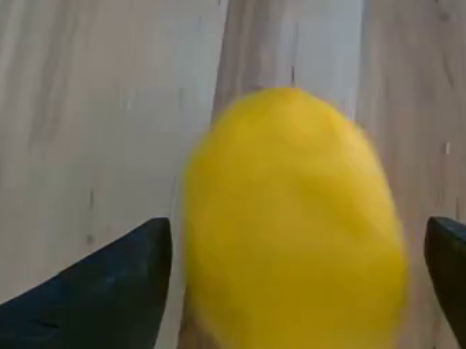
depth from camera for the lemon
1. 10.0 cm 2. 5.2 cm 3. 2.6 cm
1.
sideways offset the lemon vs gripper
0.4 cm left
